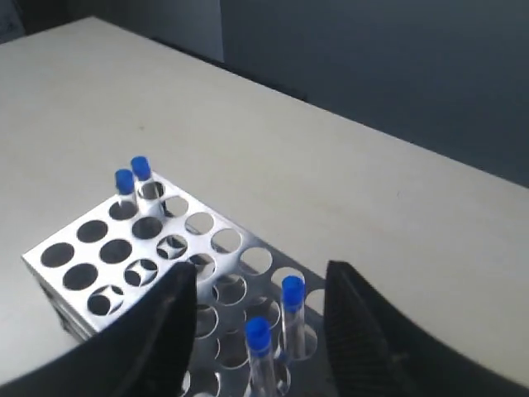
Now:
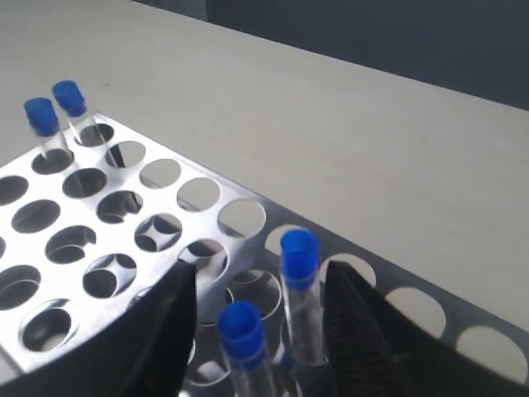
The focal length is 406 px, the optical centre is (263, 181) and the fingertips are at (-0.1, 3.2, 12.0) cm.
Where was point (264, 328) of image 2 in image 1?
[271, 333]
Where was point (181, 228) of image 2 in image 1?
[213, 264]
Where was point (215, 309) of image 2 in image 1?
[236, 321]
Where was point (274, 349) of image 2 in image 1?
[274, 349]
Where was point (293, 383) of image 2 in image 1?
[285, 371]
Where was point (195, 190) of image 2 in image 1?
[224, 238]
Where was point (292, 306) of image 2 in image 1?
[286, 322]
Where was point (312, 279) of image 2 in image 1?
[300, 306]
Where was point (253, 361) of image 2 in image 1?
[263, 352]
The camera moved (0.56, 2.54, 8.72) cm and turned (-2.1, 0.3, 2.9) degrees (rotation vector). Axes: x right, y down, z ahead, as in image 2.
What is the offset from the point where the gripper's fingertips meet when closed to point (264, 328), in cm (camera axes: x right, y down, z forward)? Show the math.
Same point in image 1: (271, 333)
Lens distortion: small, but the shift is too small to rely on once the turn is undone
Estimated depth ≈ 14.5 cm
Right of the camera = (x − centre x) × depth / focal length = (264 − 263) × 14.5 / 406 = 0.0 cm
Down from the camera = (y − centre y) × depth / focal length = (328 − 181) × 14.5 / 406 = 5.2 cm
Offset = (right, down, depth) − fingertips = (0.0, 5.2, 14.5) − (-0.1, 3.2, 12.0) = (0.1, 2.0, 2.5) cm
Would closing now pinch that exact spot? no
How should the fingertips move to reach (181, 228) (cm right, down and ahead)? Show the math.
Same point in image 1: (213, 264)
Lens distortion: small
Corrected for the turn = (213, 264) rotated by (2.1, -0.3, -2.9) degrees = (215, 251)
Parallax in x = 215 − 181 = 34 px
Pixels from centre = 215 − 263 = -48 px
Depth = (focal length × move right − pixels from centre × move ahead) / parallax = (406 × 0.56 − (-48) × 8.72) / 34 = (227.36 − (-418.56)) / 34 = 645.92 / 34 = 19.0 cm
Right of the camera = (x − centre x) × depth / focal length = (181 − 263) × 19.0 / 406 = -3.8 cm
Down from the camera = (y − centre y) × depth / focal length = (228 − 181) × 19.0 / 406 = 2.2 cm
Offset = (right, down, depth) − fingertips = (-3.8, 2.2, 19.0) − (-0.1, 3.2, 12.0) = (-3.7, -1.0, 7.0) cm
Would closing now pinch that exact spot? no
